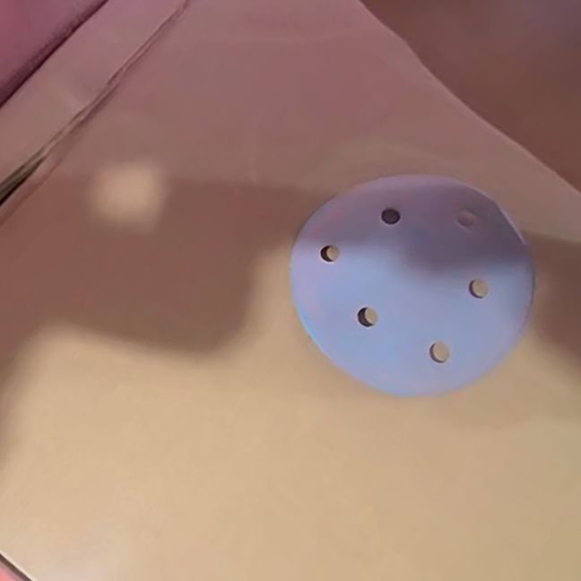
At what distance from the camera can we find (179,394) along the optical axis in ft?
0.862

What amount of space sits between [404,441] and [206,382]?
3.81 inches

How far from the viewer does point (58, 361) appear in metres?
0.265

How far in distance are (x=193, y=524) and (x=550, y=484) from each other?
16.4cm

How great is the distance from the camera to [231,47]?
0.339 meters

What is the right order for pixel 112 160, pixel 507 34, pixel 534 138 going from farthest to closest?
1. pixel 112 160
2. pixel 534 138
3. pixel 507 34

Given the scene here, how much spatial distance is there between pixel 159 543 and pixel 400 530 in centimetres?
10.8

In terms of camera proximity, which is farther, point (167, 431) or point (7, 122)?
point (7, 122)

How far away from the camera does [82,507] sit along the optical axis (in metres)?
0.248

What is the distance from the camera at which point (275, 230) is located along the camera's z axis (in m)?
0.290

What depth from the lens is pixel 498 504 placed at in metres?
0.247

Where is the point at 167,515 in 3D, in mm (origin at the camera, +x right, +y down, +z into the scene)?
(-56, 103, 250)

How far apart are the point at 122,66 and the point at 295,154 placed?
0.119 meters

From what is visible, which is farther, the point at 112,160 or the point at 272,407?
the point at 112,160

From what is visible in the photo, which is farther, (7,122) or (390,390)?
(7,122)

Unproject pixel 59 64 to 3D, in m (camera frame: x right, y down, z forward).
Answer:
(-0.138, -0.136, 0.328)

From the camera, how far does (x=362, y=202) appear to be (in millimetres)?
292

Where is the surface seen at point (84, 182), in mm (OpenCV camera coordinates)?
(-113, -59, 301)

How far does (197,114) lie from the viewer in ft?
1.039

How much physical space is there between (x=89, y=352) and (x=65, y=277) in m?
0.045

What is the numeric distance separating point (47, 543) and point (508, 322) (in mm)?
237

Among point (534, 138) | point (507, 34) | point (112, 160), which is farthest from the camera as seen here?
point (112, 160)

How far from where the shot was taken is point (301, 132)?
0.316 metres
